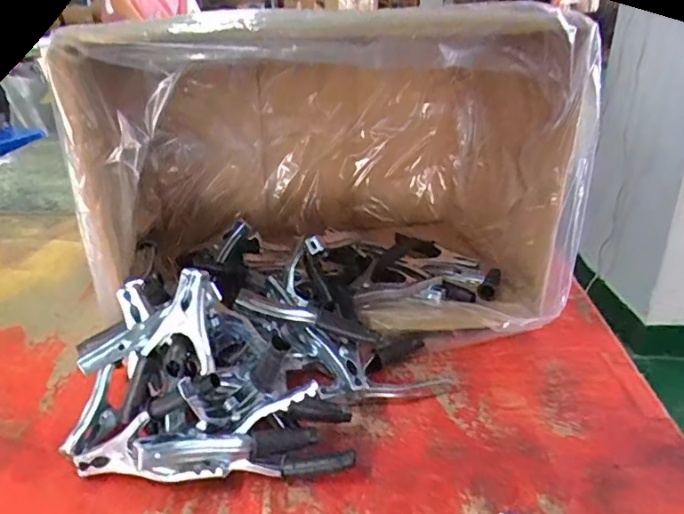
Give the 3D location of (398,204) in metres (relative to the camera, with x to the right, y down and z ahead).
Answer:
(0.096, -0.090, 0.927)

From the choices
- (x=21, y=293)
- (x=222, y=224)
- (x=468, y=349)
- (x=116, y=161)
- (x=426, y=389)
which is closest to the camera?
(x=116, y=161)

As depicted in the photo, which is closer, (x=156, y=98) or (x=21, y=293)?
(x=156, y=98)

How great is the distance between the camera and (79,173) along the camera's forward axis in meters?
0.487

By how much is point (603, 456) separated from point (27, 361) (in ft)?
1.993

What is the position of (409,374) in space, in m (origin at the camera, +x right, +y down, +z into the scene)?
(0.073, 0.128, 0.597)

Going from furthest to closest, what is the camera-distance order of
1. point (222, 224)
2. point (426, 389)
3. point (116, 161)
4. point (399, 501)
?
1. point (222, 224)
2. point (426, 389)
3. point (116, 161)
4. point (399, 501)

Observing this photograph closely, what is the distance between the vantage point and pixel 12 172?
4.229ft

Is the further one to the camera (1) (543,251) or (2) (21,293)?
(2) (21,293)

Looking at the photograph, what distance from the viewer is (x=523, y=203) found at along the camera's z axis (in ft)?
2.000

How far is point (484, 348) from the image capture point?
63.1 centimetres

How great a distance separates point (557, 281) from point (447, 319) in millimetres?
130

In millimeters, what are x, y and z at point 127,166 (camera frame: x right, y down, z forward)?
(-207, -87, 522)

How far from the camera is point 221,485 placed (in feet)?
1.524

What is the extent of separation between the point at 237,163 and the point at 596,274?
63.51 inches

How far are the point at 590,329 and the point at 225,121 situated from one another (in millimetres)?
572

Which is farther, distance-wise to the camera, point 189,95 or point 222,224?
point 222,224

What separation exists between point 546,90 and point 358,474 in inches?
16.16

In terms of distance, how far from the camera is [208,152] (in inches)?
31.42

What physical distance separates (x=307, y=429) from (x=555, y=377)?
272 mm

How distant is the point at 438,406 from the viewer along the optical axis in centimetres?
54.8

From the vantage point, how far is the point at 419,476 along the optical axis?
1.556 feet

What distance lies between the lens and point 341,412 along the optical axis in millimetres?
499
